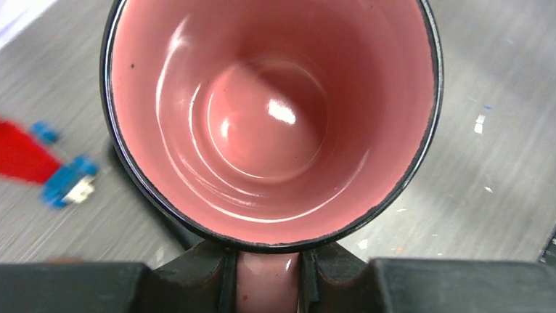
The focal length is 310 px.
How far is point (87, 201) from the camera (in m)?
0.37
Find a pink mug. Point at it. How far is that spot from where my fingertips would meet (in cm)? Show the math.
Where the fingertips would meet: at (269, 214), depth ≈ 14.9 cm
Pink mug: at (271, 97), depth ≈ 13.6 cm
Ahead = object depth − fingertip depth = 13.6 − 14.9 = -1.3 cm
Right of the fingertips ≈ 0.1 cm
Down from the fingertips ≈ -5.2 cm
Straight-line distance = √(ahead² + right² + down²) = √((-1.3)² + 0.1² + (-5.2)²) = 5.4 cm
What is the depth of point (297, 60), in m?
0.13
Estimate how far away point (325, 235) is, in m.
0.09
